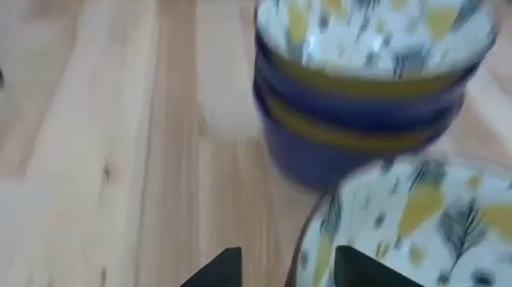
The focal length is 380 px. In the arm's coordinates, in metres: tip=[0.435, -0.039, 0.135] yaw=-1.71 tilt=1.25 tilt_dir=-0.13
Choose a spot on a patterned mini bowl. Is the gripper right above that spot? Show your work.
Patterned mini bowl: pixel (353, 113)
Where the gripper would land: (291, 282)
Error right in the image ≈ 0.037 m
Error up in the image ≈ 0.090 m
Image right, in the arm's axes = (cos(yaw), sin(yaw)) = (cos(-1.71), sin(-1.71)) = (-0.139, -0.990)
Image up, in the arm's axes = (-sin(yaw), cos(yaw)) = (0.990, -0.139)
Move = error right × image right + error up × image up = 0.037 × (-0.139, -0.990) + 0.090 × (0.990, -0.139) = (0.084, -0.049) m
New position = tip + move = (0.435, -0.039) + (0.084, -0.049) = (0.519, -0.088) m
Length of the move = √(0.084² + (-0.049)²) = 0.097 m
Lined up (within 0.02 m)? 0.097 ≥ 0.02, so no
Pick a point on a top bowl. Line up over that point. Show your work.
Top bowl: pixel (385, 42)
Where the gripper would land: (291, 282)
Error right in the image ≈ 0.073 m
Error up in the image ≈ 0.174 m
Image right, in the arm's axes = (cos(yaw), sin(yaw)) = (cos(-1.71), sin(-1.71)) = (-0.139, -0.990)
Image up, in the arm's axes = (-sin(yaw), cos(yaw)) = (0.990, -0.139)
Move = error right × image right + error up × image up = 0.073 × (-0.139, -0.990) + 0.174 × (0.990, -0.139) = (0.162, -0.096) m
New position = tip + move = (0.435, -0.039) + (0.162, -0.096) = (0.597, -0.135) m
Length of the move = √(0.162² + (-0.096)²) = 0.188 m
Lined up to begin with (within 0.02 m)? 0.188 ≥ 0.02, so no
